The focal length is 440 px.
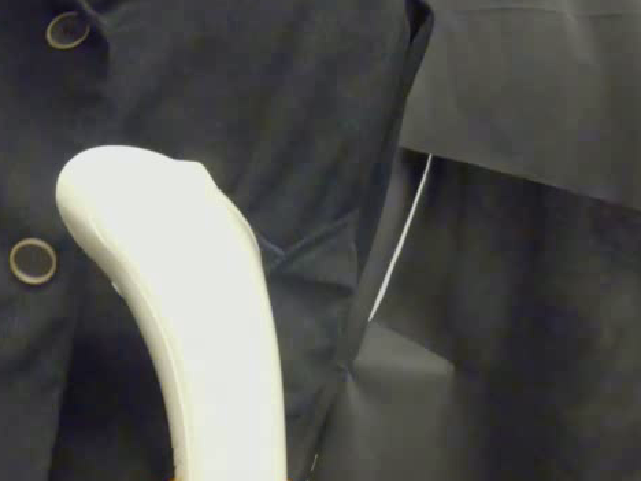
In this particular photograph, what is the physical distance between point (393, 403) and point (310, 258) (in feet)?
2.388

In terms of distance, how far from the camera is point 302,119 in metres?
0.244

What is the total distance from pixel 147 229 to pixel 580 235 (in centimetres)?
65.1

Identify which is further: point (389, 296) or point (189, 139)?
point (389, 296)

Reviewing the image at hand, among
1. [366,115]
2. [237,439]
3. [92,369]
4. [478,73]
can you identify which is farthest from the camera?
[478,73]

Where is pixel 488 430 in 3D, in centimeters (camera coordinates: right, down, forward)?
(31.5, 36.4, 67.3)

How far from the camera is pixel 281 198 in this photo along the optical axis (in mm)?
245

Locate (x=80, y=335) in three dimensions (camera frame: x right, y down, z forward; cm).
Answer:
(-12.1, 5.2, 19.6)

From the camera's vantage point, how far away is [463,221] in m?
0.815

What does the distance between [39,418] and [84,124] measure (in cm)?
17.9

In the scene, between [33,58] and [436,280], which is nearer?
[33,58]

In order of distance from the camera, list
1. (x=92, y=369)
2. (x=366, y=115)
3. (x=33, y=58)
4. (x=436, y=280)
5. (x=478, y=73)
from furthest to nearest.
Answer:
1. (x=436, y=280)
2. (x=478, y=73)
3. (x=366, y=115)
4. (x=92, y=369)
5. (x=33, y=58)

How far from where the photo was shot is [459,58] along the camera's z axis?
72.4 centimetres

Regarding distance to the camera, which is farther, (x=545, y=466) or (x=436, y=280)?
(x=436, y=280)

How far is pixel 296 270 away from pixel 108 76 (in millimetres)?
159

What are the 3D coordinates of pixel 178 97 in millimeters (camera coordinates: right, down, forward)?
(-67, -85, 205)

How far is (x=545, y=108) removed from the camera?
57.8cm

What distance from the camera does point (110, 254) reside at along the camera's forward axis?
0.115 m

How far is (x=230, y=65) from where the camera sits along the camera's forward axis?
0.214 metres

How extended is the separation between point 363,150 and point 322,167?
38 mm

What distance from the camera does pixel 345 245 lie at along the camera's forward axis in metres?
0.275

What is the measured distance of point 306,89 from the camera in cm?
24.1

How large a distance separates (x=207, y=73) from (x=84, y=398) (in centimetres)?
21.2
